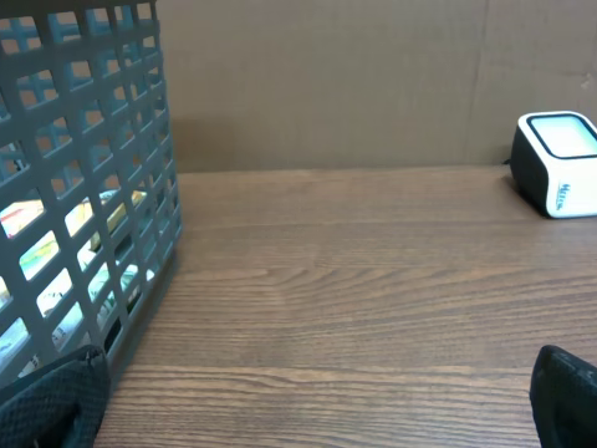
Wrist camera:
Using depth, how far is the scanner near (567, 163) from the spot at (137, 121)? Answer: around 0.432 meters
By how much does the camera's distance to the spot at (368, 196) exceed its distance to the spot at (47, 270)? Answer: around 0.342 meters
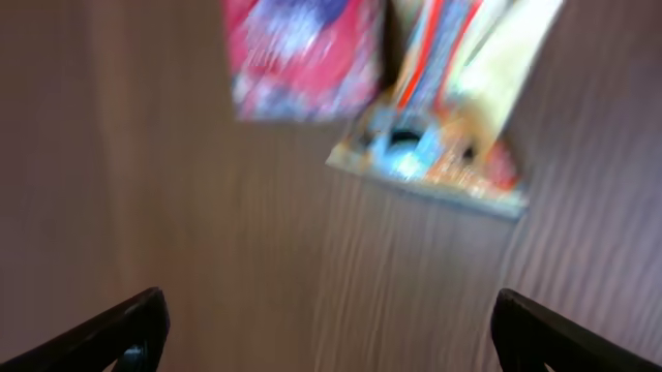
Using depth, how far is the spot at (523, 82) from the blurred red packet near (301, 52)? Answer: around 0.160 meters
By how much does the camera's distance to the spot at (469, 329) exceed its distance to the blurred red packet near (301, 52)? Answer: around 0.053 meters
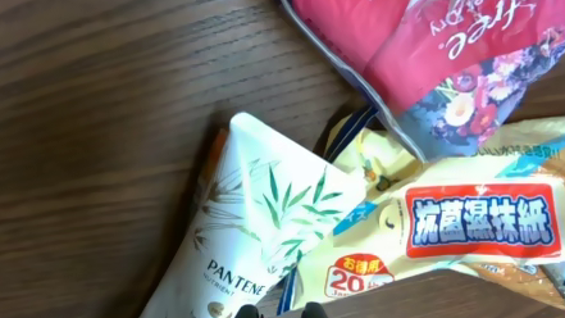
Using depth, how far is the spot at (342, 264) from the white tube near (227, 242)? Answer: around 0.073 meters
